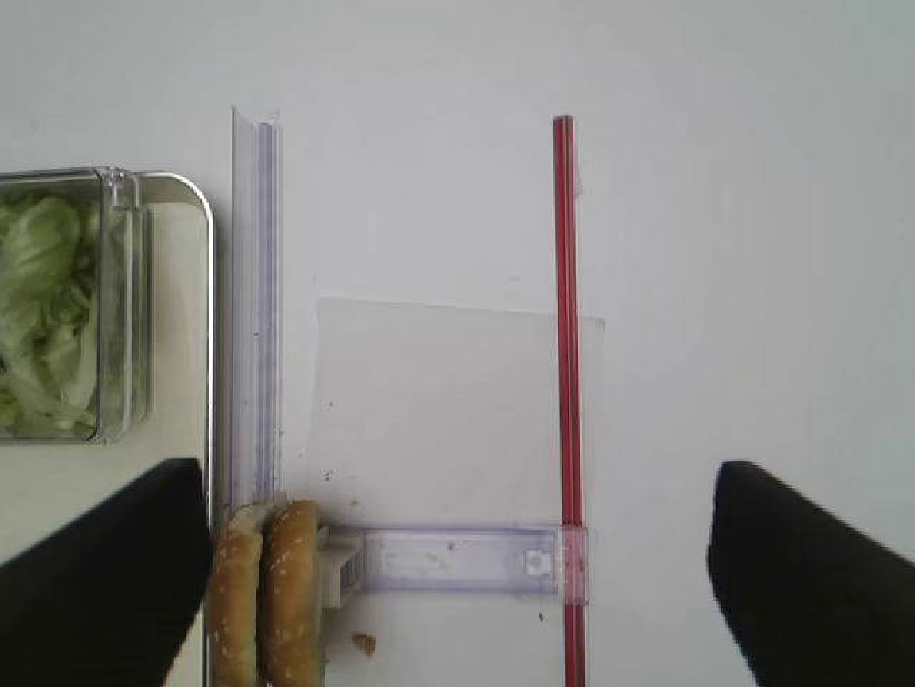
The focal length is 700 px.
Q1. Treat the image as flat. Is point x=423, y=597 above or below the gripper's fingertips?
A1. Below.

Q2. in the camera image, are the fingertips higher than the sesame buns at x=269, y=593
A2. Yes.

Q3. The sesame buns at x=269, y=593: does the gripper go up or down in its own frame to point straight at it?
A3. Down.

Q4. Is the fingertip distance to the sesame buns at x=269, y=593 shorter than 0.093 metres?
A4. No.

